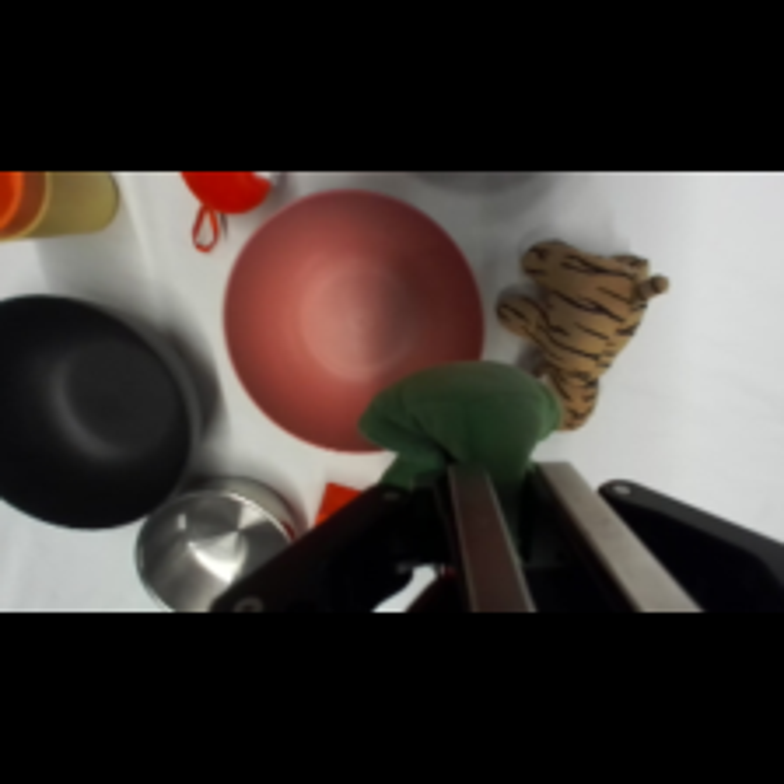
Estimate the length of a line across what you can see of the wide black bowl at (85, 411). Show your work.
Actual size: about 16.7 cm
Edges: (97, 526), (98, 309)
Size in the image = sqrt((98 - 97)^2 + (526 - 309)^2) = 217 px
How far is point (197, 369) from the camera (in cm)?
35.3
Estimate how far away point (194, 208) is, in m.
0.32
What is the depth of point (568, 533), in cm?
8.9
